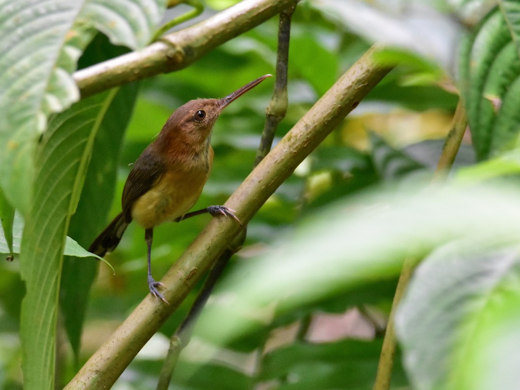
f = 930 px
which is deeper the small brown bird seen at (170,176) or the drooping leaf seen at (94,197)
small brown bird

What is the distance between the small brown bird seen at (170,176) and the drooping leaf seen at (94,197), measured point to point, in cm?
11.0

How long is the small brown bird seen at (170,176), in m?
0.131

